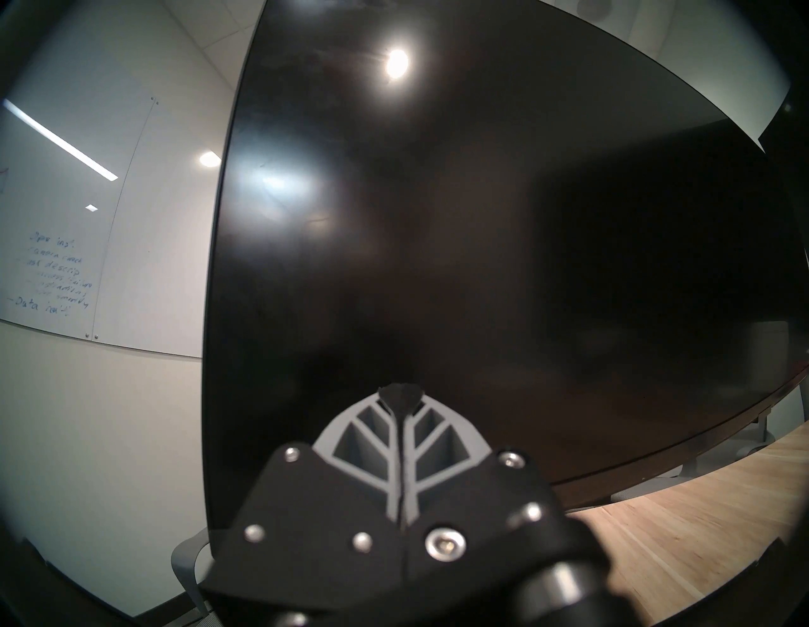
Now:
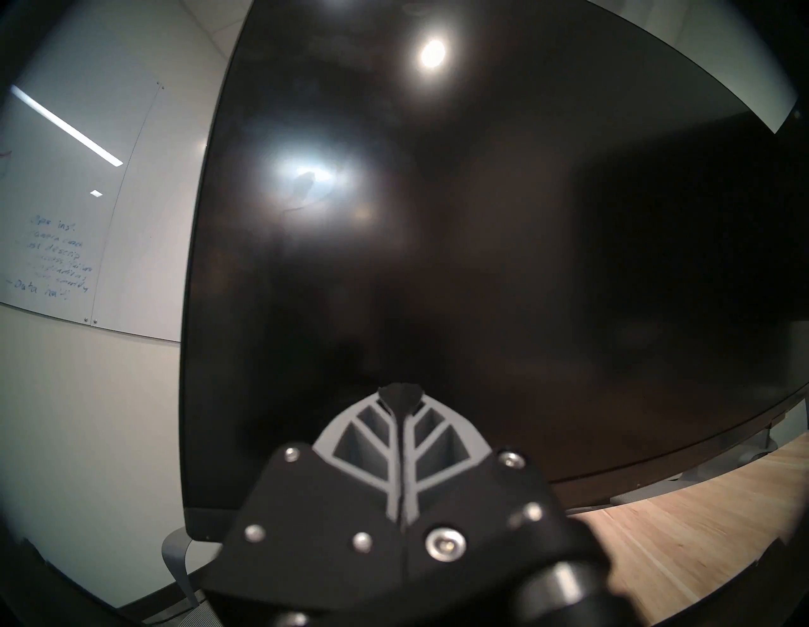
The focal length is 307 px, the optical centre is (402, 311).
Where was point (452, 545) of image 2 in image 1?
on the gripper
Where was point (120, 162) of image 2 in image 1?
[115, 176]
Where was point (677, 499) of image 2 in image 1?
[673, 494]
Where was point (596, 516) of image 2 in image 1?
[594, 514]
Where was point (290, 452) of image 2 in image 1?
on the gripper
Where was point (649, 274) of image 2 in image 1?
[624, 292]
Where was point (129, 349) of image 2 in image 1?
[131, 362]
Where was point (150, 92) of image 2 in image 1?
[144, 106]
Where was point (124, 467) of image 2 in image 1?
[130, 480]
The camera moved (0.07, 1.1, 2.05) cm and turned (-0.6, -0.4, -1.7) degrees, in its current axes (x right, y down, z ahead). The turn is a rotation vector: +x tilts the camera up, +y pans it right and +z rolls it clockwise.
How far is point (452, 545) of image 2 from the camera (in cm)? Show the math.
Same point in image 1: it moves with the camera, so can't triangulate
Depth by eye ≈ 5.3 cm
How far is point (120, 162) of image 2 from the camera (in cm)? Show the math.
Same point in image 1: (115, 176)
Lens distortion: too large to triangulate
Depth by eye ≈ 104.2 cm
